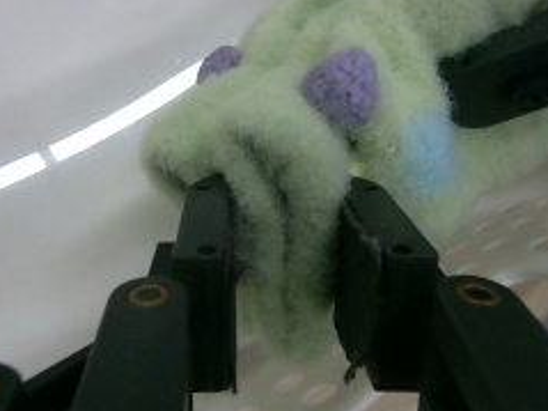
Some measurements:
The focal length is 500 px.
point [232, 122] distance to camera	91 mm.
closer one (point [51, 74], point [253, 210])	Point [253, 210].
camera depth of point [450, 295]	68 mm.
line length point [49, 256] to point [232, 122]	81 mm.
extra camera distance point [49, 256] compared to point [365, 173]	39 mm.
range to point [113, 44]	158 mm.
